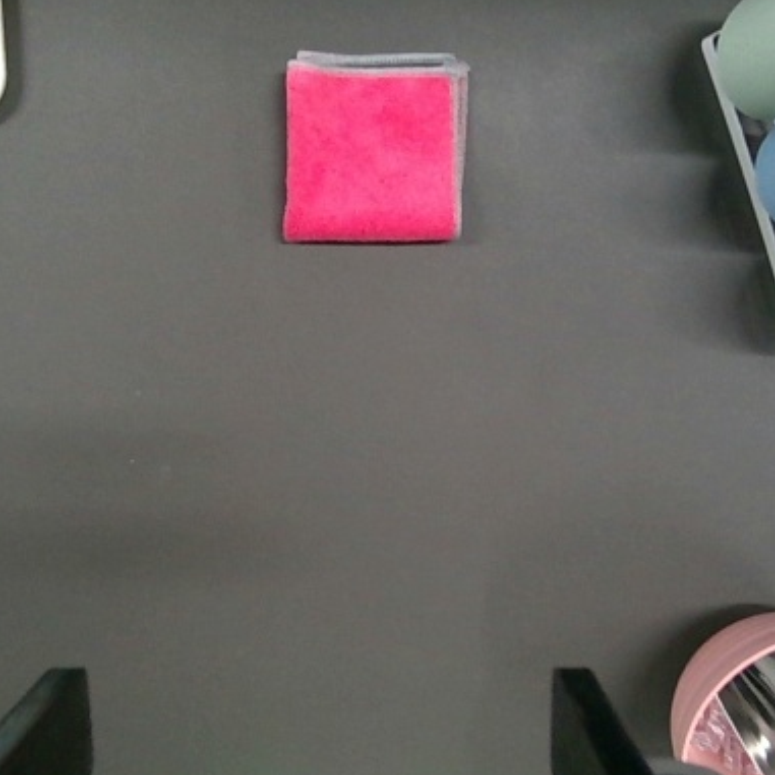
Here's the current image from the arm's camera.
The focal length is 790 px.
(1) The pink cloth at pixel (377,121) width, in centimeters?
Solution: Best guess: 11.6 centimeters.
